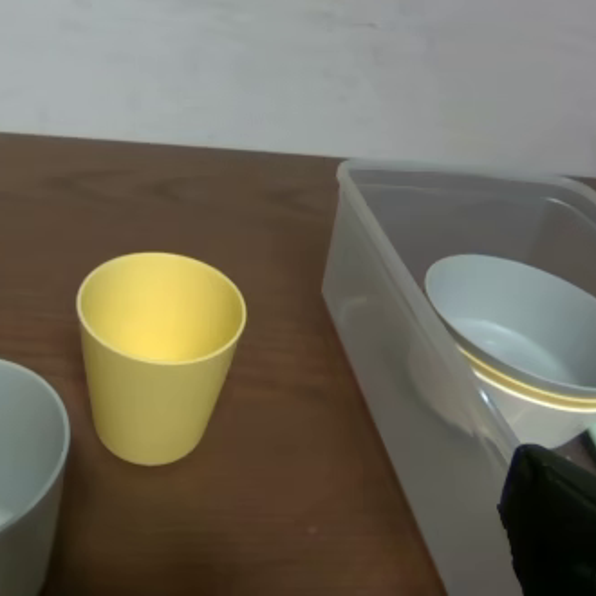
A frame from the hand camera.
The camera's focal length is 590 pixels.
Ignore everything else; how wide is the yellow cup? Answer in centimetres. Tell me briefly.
For the yellow cup, the width is 6.1 cm.

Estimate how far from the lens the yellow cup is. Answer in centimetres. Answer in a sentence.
From the look of it, the yellow cup is 30.2 cm from the camera.

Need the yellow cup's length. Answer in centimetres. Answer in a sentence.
The longest measurement of the yellow cup is around 10.2 cm.

